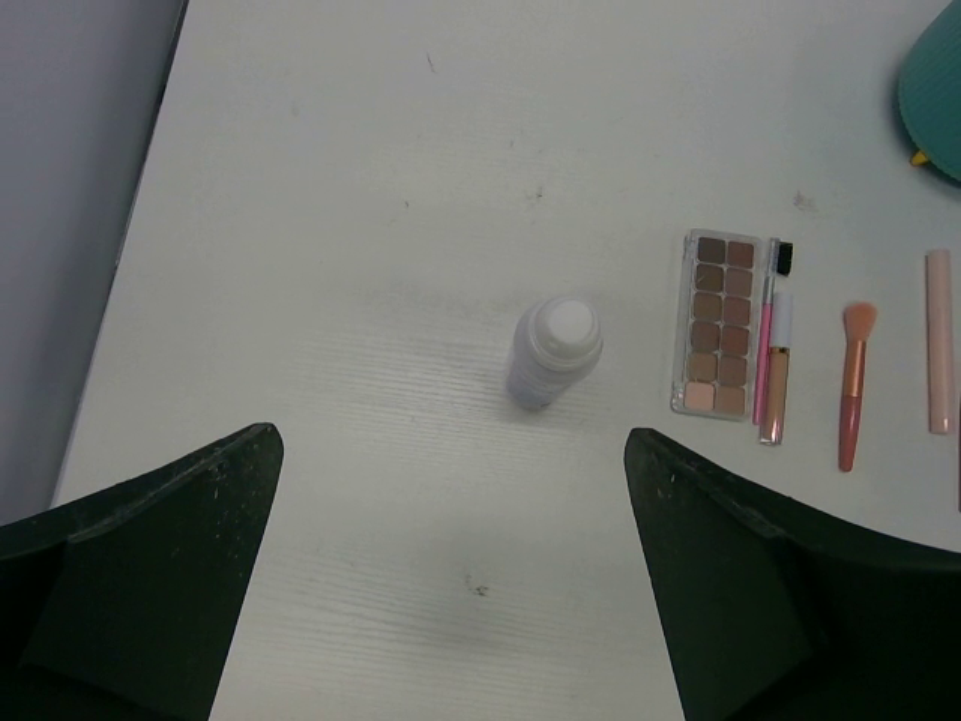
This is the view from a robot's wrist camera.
- Suppose the white bottle at column 556, row 353 gets towed away from the eyeshadow palette at column 726, row 263. Which side of the white bottle at column 556, row 353 is at the back, left or right? Answer in JSON.
- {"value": "right"}
- If a robot that mixes up left and right were told to grab the one on the right in this view, which of the eyeshadow palette at column 726, row 263 or the white bottle at column 556, row 353 would it grab? Answer in JSON.
- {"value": "the white bottle"}
- Which vertical line of a 3x3 composition grid lies closer to the orange brush at column 862, row 314: right or left? Answer in JSON.
- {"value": "right"}
